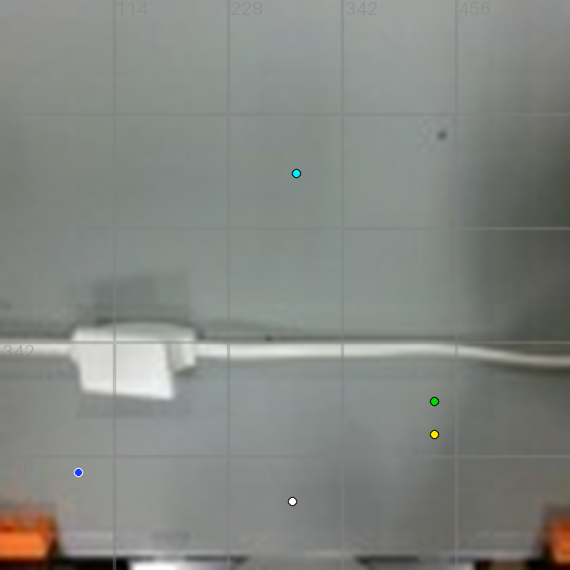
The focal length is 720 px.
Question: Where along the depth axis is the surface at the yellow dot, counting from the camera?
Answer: about 365 millimetres

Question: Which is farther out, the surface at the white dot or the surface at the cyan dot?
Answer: the surface at the white dot

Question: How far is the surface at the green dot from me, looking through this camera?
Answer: about 357 millimetres

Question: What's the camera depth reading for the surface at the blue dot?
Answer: about 377 millimetres

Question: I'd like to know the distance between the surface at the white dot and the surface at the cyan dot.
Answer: about 174 millimetres

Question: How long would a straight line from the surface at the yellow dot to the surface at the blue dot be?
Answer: about 185 millimetres

